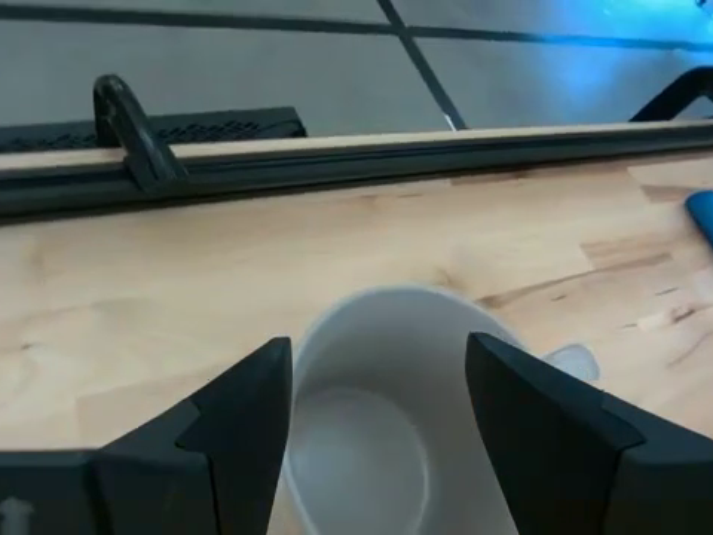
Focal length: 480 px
in my own camera frame should I move up or down so I'm pointing straight at the pale grey-white mug
Reply in plain English.
=> I'd say down.
How far ahead, along the approach direction, is the pale grey-white mug from the gripper fingers? Reply in plain English.
=> Approximately 8.9 centimetres.
Compute the lateral displacement of the pale grey-white mug from the center of the fingertips. Reply in plain English.
=> Around 1.5 centimetres right.
